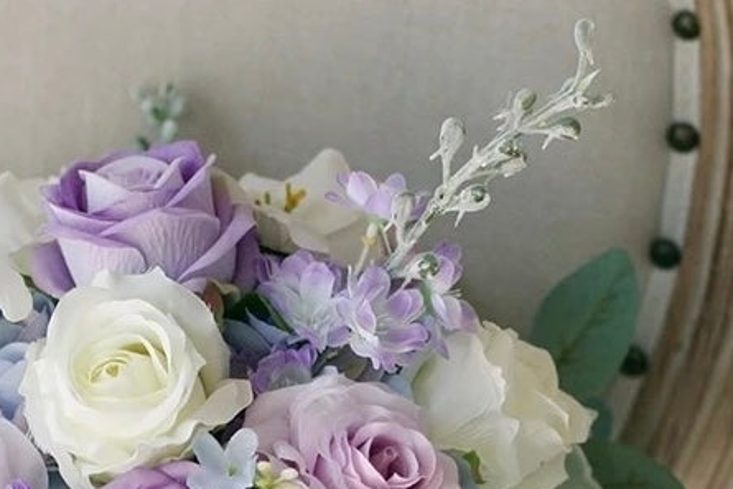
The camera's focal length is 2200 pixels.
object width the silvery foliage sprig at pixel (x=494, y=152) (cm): 2.6
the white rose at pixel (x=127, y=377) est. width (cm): 6.8
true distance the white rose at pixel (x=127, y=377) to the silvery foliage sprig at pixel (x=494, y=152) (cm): 13.8
